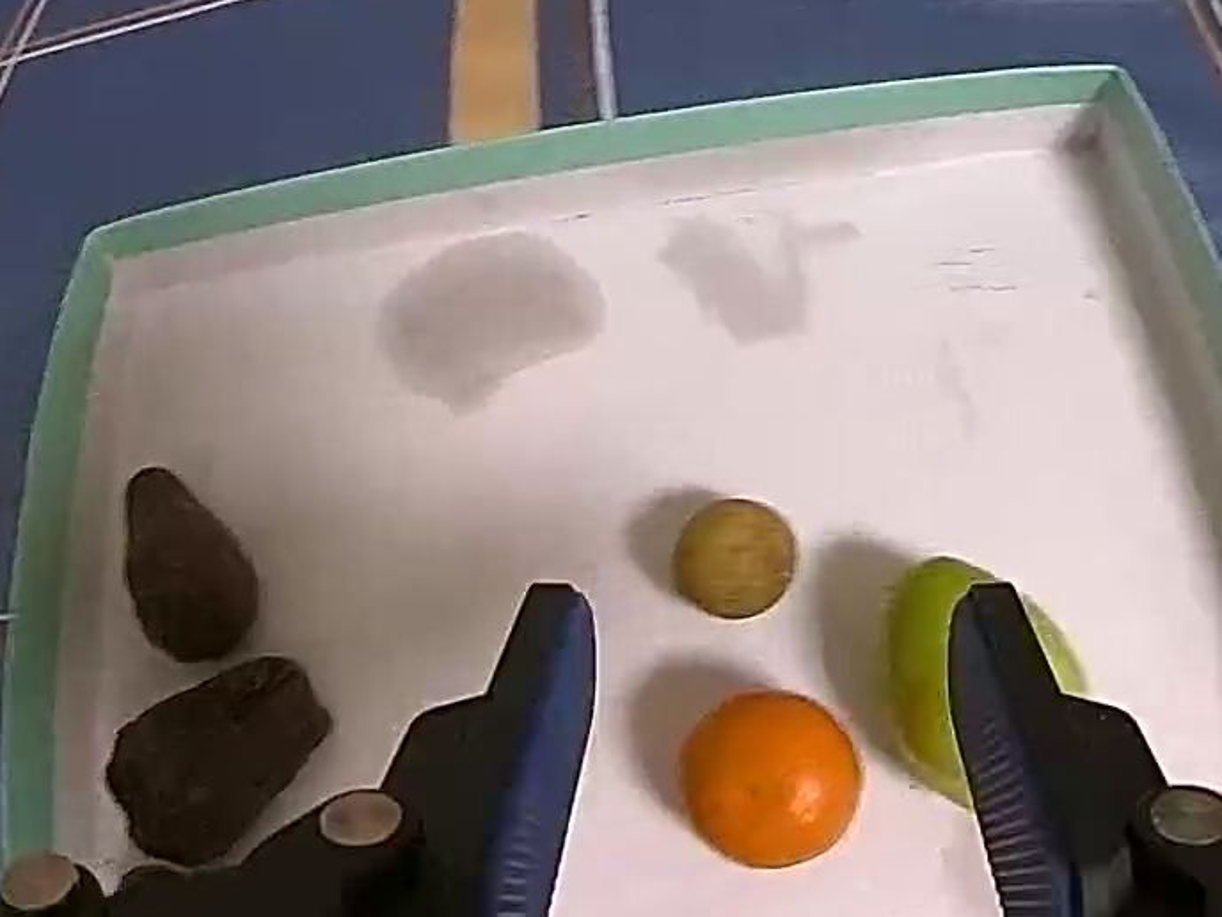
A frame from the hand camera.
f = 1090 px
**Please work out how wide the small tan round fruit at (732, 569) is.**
2.5cm

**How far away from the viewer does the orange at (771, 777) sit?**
18.8cm

